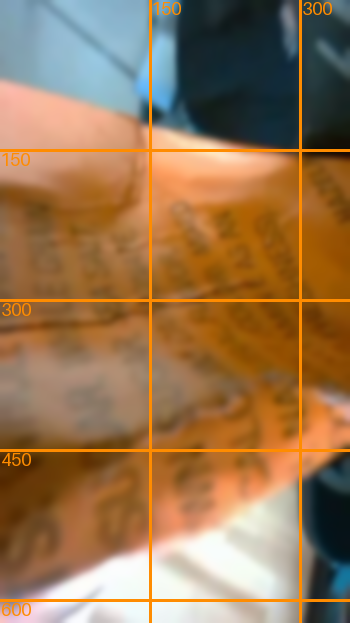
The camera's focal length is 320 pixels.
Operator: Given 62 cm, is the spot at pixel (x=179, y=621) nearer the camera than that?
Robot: yes
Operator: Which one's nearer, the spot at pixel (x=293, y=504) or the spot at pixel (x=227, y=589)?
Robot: The spot at pixel (x=227, y=589), it seems.
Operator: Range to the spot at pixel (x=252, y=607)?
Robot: 31.1 cm from the camera.
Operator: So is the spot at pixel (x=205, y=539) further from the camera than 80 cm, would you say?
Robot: no
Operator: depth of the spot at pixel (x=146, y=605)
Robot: Its depth is about 27.9 cm.
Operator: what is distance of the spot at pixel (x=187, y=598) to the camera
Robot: Estimated at 29.3 cm.
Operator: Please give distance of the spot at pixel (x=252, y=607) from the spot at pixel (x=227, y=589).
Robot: I get 3.1 cm.
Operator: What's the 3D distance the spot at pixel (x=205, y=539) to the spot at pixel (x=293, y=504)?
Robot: Looks like 12.1 cm.
